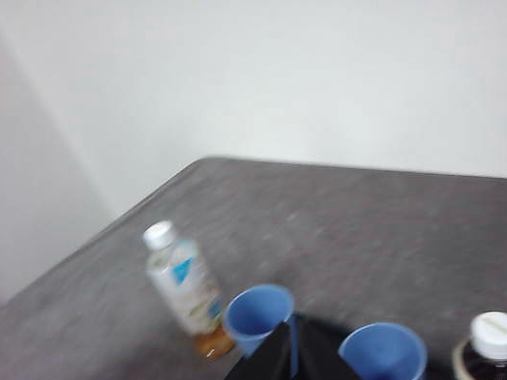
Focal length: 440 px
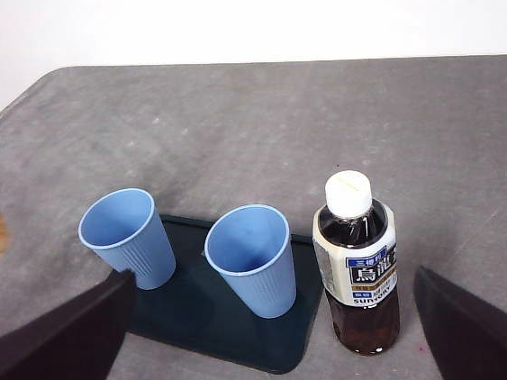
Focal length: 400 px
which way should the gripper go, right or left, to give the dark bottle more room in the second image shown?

left

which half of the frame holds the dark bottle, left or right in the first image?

right

